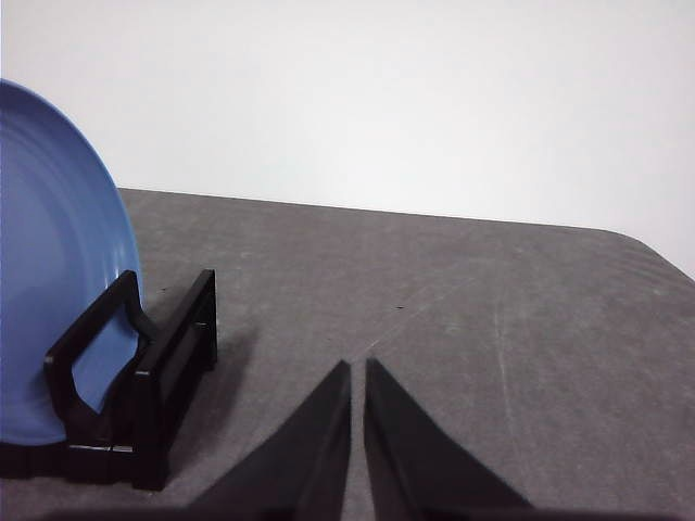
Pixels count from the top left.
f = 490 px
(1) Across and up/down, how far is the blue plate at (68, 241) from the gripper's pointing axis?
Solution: left by 19.2 cm; down by 3.6 cm
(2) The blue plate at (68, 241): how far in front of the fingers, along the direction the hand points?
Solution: 20.7 cm
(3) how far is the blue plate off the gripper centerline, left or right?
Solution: left by 19.2 cm
